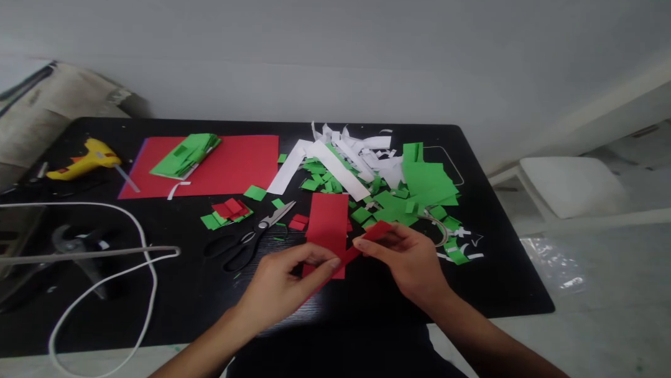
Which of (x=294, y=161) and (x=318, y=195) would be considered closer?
(x=318, y=195)

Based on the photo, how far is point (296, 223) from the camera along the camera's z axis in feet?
1.265

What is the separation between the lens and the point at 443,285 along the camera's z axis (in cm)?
22.0

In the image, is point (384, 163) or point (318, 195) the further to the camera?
point (384, 163)

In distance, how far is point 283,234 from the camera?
14.65 inches

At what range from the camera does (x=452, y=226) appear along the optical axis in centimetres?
39.6

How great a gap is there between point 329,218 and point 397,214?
14.1cm

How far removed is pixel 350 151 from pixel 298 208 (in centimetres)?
21.5

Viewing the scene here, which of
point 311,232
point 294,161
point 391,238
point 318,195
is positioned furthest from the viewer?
point 294,161

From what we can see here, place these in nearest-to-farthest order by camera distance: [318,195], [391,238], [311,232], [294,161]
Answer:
[391,238] → [311,232] → [318,195] → [294,161]

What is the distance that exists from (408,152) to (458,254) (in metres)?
0.300

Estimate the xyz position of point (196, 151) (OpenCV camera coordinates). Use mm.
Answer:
(-301, -106, 443)

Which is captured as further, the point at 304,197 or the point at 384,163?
the point at 384,163

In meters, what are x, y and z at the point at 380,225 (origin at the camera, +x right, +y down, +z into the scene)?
(0.057, 0.061, 0.246)

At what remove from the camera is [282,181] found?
43.5cm

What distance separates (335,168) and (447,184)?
0.255 meters

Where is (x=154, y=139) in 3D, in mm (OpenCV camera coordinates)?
(-428, -154, 491)

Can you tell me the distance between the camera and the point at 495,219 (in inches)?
16.14

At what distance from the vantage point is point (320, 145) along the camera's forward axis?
457 millimetres

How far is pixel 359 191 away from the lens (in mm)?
415

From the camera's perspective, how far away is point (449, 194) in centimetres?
42.5

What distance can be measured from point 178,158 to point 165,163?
0.029m

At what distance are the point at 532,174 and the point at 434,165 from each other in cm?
77.9
